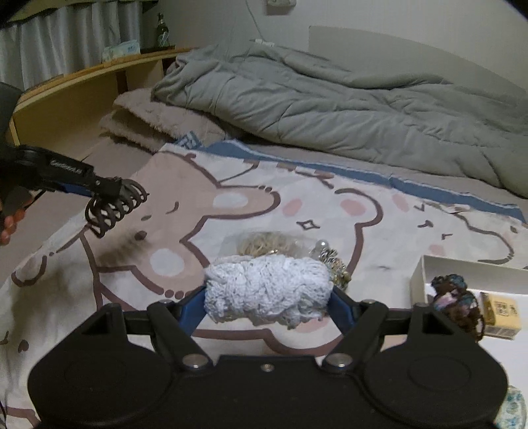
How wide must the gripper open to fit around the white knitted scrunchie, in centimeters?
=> 3.7 centimeters
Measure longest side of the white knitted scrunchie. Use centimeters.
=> 6.3 centimeters
